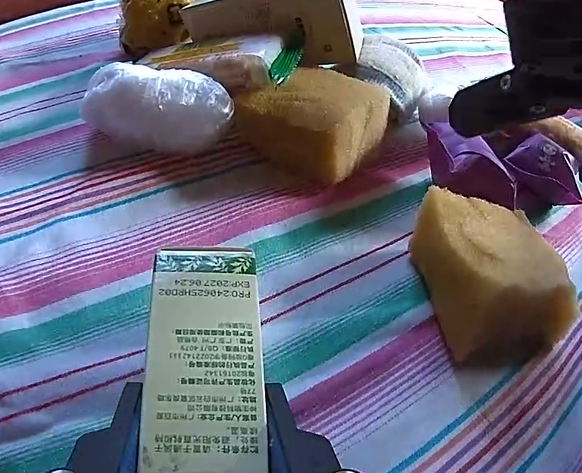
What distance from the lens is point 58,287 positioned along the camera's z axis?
0.151 m

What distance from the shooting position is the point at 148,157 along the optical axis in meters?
0.210

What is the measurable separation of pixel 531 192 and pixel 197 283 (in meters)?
0.229

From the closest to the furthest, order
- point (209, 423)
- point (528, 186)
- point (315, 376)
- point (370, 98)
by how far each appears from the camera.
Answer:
point (209, 423)
point (315, 376)
point (370, 98)
point (528, 186)

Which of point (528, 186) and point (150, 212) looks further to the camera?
point (528, 186)

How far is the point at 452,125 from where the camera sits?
0.159 m

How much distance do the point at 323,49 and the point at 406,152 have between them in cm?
7.6

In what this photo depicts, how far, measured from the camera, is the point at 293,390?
0.467 feet

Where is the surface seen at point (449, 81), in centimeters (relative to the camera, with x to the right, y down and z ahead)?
(13.8, -13.1, 34.7)

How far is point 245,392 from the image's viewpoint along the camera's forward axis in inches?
4.03

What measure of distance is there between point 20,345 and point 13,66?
0.231 metres

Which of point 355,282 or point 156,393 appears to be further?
point 355,282

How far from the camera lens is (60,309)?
14.5cm

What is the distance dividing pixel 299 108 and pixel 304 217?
51 mm

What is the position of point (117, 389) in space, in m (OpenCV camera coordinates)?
(-0.054, 0.049, 0.128)

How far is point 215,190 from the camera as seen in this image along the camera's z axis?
0.203 meters

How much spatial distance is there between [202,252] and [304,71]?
13.9cm

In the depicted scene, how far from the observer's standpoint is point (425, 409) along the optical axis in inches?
5.72

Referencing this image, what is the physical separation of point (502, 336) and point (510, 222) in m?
0.050

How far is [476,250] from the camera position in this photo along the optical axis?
0.156m

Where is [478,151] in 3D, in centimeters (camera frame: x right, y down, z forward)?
(9.2, -4.2, 20.1)

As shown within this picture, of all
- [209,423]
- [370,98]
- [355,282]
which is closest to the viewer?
[209,423]

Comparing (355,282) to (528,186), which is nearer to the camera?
(355,282)
